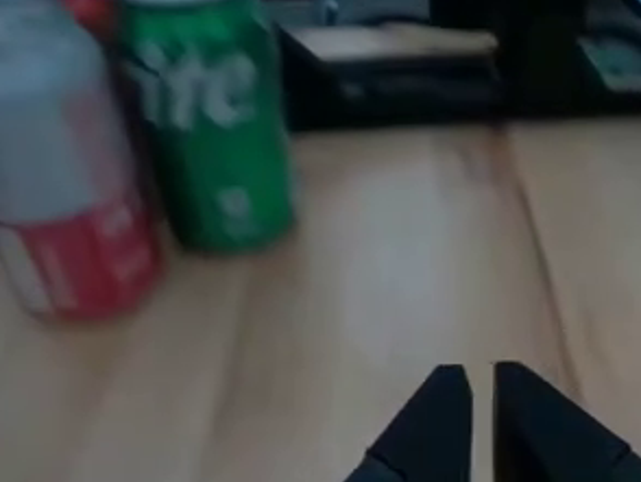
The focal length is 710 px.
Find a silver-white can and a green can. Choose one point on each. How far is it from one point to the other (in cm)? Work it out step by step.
Silver-white can: at (42, 147), depth ≈ 25.7 cm
Green can: at (208, 94), depth ≈ 28.6 cm
Difference in the image plane ≈ 5.9 cm
Depth difference = 28.6 − 25.7 = 2.9 cm
Distance = √(difference in the image plane² + depth difference²) = √(5.9² + 2.9²) = 6.6 cm
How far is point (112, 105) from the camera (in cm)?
27.7
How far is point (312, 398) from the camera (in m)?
0.271
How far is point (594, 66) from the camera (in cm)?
43.1
